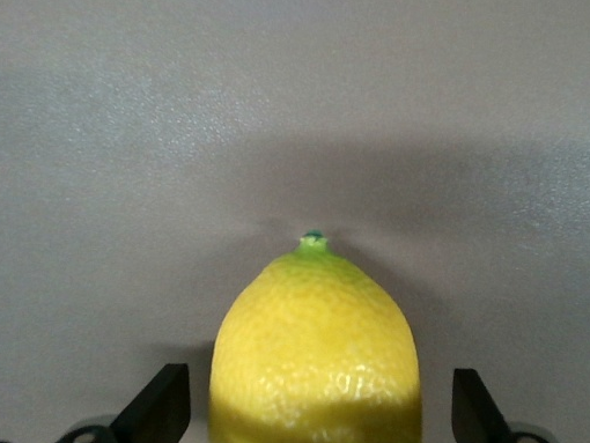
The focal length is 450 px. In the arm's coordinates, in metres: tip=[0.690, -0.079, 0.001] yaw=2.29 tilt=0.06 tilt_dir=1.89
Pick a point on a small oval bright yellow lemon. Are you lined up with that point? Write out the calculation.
Small oval bright yellow lemon: at (316, 373)
Where the gripper would land: (321, 387)
Offset right in the picture ≈ -0.001 m
Offset up in the picture ≈ 0.031 m
Picture right, in the arm's axes = (cos(yaw), sin(yaw)) = (cos(2.29), sin(2.29)) = (-0.659, 0.752)
Picture up, in the arm's axes = (-sin(yaw), cos(yaw)) = (-0.752, -0.659)
Move = offset right × picture right + offset up × picture up = -0.001 × (-0.659, 0.752) + 0.031 × (-0.752, -0.659) = (-0.023, -0.021) m
Goal = tip + move = (0.690, -0.079) + (-0.023, -0.021) = (0.667, -0.100) m
Length of the move = √((-0.023)² + (-0.021)²) = 0.031 m
Lined up (within 0.02 m)? 0.031 ≥ 0.02, so no
